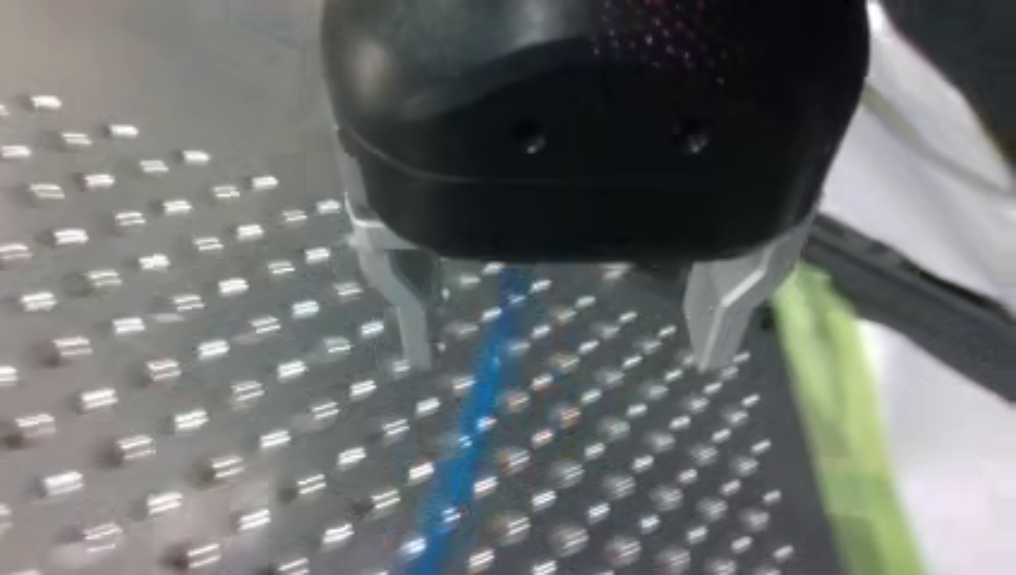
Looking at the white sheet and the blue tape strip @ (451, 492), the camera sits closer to the blue tape strip.
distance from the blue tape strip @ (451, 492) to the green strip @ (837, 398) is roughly 0.201 metres
